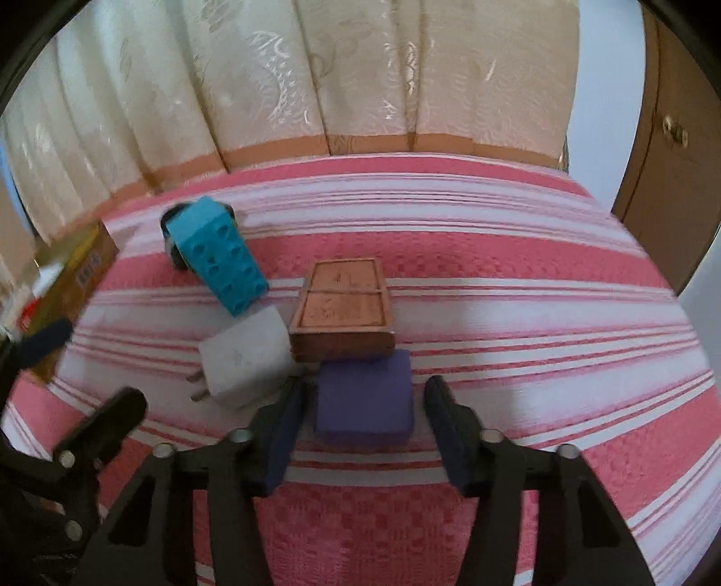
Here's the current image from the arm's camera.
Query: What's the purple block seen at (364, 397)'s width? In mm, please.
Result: Around 38 mm across.
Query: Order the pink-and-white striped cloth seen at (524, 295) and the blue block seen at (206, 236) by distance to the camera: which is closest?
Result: That would be the blue block.
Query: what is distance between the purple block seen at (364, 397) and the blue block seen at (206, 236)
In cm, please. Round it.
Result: Close to 11 cm.
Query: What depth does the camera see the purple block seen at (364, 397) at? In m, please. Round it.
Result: About 0.11 m.
